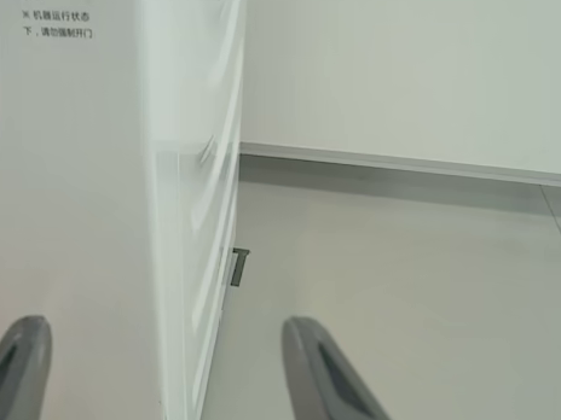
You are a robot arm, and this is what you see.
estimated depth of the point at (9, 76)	229 millimeters
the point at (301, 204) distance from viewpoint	908 millimeters
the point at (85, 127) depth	241 millimeters
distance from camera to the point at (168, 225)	295 millimeters
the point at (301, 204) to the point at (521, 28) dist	335 millimeters
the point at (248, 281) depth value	755 millimeters
